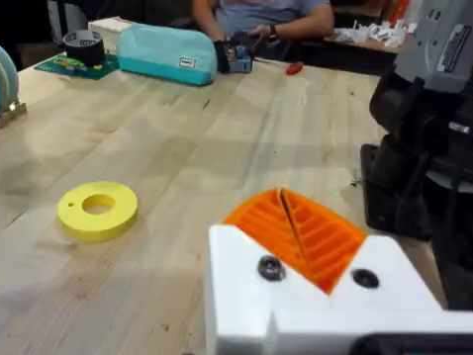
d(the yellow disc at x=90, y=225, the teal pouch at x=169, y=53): 49.7 centimeters.
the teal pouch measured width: 10.1 centimeters.
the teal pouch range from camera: 76.2 centimeters.
